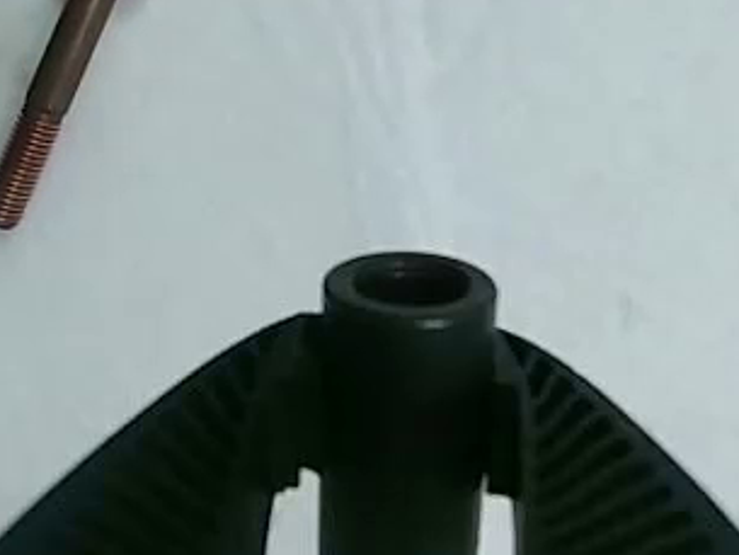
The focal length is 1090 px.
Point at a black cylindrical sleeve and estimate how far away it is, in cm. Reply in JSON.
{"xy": [408, 345], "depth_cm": 12.3}
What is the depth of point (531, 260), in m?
0.258
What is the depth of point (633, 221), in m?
0.260
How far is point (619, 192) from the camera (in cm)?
25.9
